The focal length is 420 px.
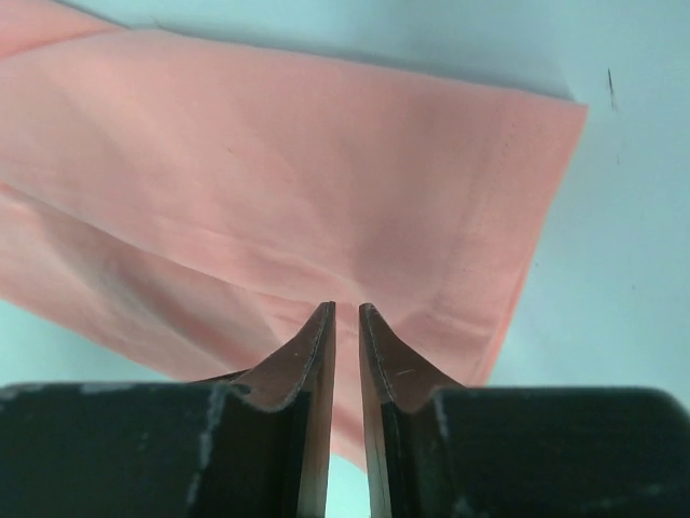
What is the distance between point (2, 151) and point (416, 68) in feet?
0.751

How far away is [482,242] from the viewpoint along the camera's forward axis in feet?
0.542

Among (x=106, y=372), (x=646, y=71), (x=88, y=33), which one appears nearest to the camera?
(x=646, y=71)

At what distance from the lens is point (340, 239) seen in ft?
0.613

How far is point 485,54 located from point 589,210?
6.5 centimetres

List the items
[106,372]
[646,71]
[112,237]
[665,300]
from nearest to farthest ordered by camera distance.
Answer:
[646,71] → [665,300] → [112,237] → [106,372]

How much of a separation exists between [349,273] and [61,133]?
0.535ft

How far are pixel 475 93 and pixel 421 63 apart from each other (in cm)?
2.2

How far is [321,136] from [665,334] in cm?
15.1

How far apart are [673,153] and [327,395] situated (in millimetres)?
130

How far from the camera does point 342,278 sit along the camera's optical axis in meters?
0.196

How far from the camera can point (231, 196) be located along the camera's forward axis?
0.195 metres

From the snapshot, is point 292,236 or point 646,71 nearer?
point 646,71

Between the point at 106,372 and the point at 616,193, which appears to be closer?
the point at 616,193

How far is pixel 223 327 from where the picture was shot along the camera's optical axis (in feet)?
0.768

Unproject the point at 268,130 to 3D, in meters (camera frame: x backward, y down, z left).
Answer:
(-0.176, -0.055, 0.034)

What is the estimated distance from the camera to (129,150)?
7.97 inches

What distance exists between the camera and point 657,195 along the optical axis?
0.138 m

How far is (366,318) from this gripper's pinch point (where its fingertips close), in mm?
26

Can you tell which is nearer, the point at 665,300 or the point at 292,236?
the point at 665,300

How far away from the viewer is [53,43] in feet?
0.619

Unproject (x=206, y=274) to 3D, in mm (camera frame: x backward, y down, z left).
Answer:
(-219, 7, 75)

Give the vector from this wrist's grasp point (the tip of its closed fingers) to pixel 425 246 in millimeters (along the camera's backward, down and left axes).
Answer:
(-25, -23, -32)

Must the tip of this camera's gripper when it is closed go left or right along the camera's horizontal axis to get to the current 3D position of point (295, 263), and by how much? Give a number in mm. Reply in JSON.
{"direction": "left", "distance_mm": 24}

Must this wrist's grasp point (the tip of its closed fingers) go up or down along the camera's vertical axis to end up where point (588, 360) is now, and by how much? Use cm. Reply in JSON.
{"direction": "down", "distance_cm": 2.4}

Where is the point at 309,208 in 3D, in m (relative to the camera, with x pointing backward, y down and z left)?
(-0.185, -0.023, 0.018)

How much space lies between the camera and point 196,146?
189 mm
